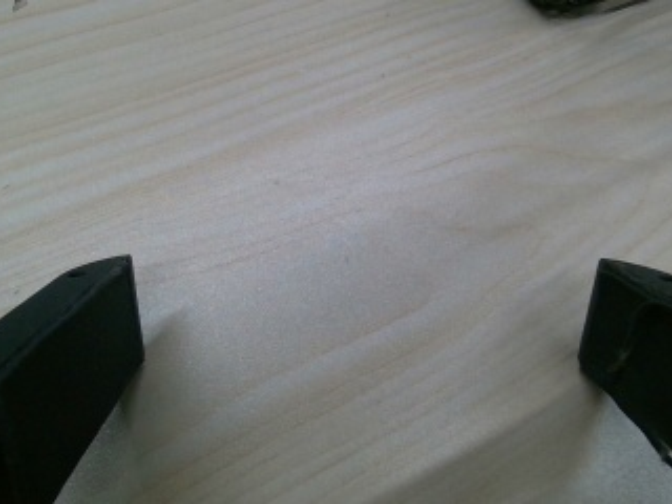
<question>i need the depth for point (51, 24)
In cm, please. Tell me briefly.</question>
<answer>The estimated depth of point (51, 24) from the camera is 14.3 centimeters.</answer>
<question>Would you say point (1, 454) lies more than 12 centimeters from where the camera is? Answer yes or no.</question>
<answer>No</answer>
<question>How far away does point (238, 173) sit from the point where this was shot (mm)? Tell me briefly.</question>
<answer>In camera coordinates, point (238, 173) has a depth of 119 millimeters.</answer>
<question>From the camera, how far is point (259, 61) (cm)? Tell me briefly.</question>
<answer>Point (259, 61) is at a depth of 13.7 centimeters.</answer>
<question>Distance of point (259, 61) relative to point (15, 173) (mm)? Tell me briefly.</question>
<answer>The segment joining point (15, 173) and point (259, 61) has a length of 74 millimeters.</answer>
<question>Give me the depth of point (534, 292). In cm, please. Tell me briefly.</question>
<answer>Seen from the camera, point (534, 292) lies at a depth of 10.6 centimeters.</answer>
